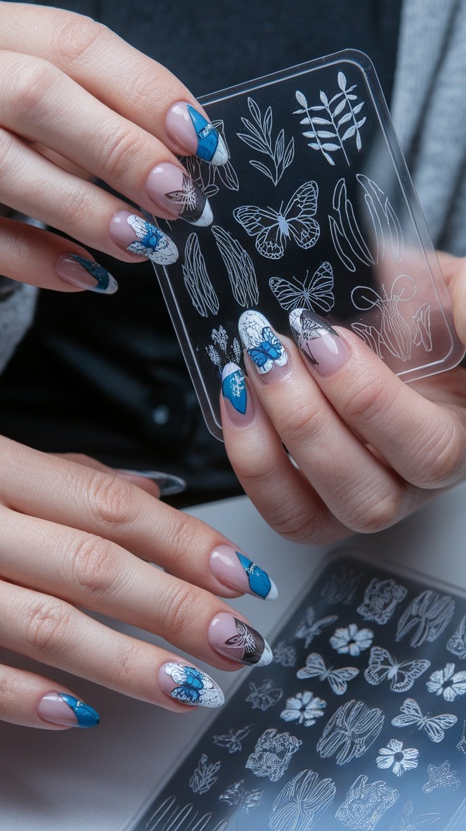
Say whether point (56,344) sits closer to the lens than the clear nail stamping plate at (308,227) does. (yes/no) No
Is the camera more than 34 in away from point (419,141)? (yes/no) No
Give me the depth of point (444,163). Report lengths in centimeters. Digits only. 42.2
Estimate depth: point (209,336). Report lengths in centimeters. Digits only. 29.8
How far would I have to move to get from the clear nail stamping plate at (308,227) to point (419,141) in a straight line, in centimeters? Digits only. 15.7
